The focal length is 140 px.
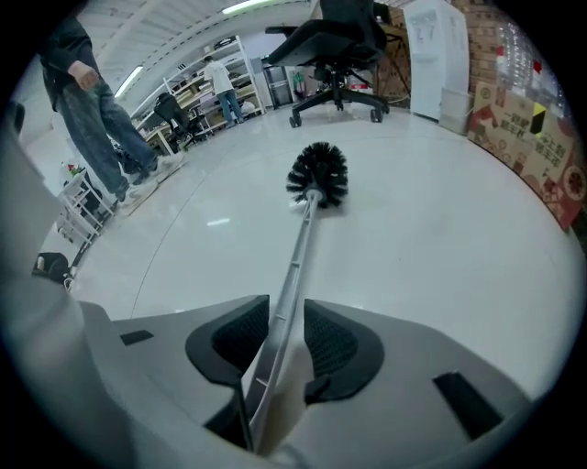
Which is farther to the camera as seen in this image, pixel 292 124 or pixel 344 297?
pixel 292 124

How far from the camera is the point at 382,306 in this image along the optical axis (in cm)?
10.0

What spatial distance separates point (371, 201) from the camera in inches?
7.22

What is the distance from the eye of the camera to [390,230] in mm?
146

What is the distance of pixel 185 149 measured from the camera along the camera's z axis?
196.2 cm

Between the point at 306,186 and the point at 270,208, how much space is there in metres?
0.078

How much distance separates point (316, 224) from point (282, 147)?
37.2 centimetres

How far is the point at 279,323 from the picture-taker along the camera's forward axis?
124mm

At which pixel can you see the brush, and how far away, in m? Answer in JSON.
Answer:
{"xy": [318, 175], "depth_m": 0.170}

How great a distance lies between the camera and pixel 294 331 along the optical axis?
118 millimetres

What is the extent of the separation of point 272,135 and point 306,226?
2.180 feet

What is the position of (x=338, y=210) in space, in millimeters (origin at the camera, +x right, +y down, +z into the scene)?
(66, -26, 187)

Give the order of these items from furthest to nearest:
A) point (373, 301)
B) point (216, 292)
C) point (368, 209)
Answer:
point (368, 209) > point (216, 292) > point (373, 301)

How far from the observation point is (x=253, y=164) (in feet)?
1.258

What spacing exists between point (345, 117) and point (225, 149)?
715 mm

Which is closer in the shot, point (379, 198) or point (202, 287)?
point (202, 287)

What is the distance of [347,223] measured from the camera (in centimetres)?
16.9

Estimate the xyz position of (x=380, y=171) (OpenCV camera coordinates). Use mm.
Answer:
(167, -108, 226)
